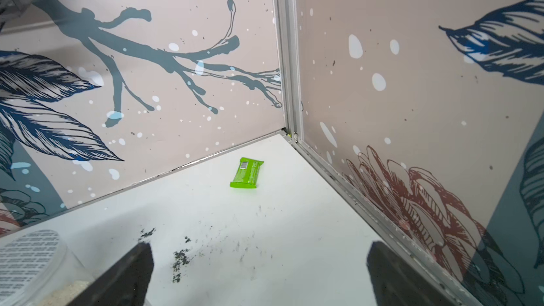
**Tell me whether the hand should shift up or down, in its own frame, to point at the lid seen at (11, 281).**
For pointing at the lid seen at (11, 281), the required vertical shift in the gripper's own frame is down.

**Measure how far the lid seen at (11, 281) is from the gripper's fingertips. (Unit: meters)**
The lid seen at (11, 281) is located 0.282 m from the end effector's fingertips.

